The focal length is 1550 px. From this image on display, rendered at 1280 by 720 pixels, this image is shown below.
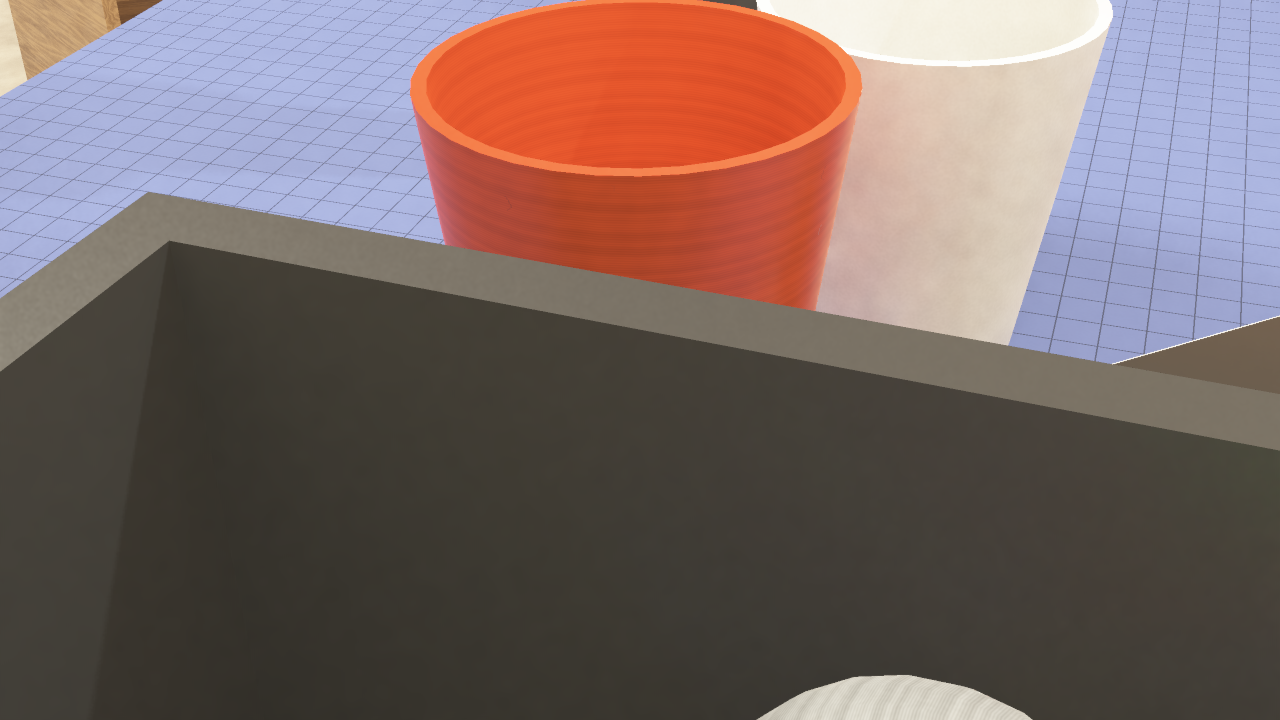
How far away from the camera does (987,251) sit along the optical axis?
364 millimetres

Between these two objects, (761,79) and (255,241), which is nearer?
(255,241)

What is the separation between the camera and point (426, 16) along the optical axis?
60.6 centimetres

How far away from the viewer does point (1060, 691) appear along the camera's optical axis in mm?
190

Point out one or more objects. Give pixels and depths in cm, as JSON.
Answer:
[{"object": "cup", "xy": [951, 152], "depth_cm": 34.3}]

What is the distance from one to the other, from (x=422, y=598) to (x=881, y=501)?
73 millimetres

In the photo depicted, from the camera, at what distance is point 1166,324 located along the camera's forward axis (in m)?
0.411

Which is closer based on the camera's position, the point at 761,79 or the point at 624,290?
the point at 624,290

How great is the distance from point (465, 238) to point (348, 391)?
0.084 meters

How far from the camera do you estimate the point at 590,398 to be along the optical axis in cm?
19.2

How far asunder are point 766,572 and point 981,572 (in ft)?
0.090

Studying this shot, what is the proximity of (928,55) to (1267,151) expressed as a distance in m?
0.157

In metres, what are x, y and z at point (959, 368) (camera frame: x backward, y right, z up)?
(-0.177, 0.036, -0.001)

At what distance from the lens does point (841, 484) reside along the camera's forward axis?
7.31 inches

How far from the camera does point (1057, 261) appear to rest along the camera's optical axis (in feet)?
1.443

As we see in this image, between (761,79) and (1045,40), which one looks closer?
(761,79)

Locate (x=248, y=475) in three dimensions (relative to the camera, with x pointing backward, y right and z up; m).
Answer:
(-0.222, -0.056, -0.017)

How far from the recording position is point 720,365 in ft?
0.600
